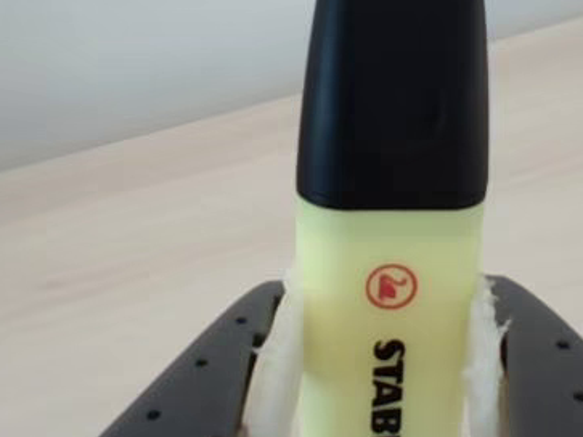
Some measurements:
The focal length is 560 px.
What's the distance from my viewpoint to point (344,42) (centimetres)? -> around 9.6 centimetres
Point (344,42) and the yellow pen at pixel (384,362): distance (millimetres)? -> around 61 millimetres
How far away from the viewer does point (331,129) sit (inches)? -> around 3.9 inches
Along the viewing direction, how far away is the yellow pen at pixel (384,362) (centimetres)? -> around 10.9 centimetres
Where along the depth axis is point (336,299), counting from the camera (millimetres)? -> around 106 millimetres
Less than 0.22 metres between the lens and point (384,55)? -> yes
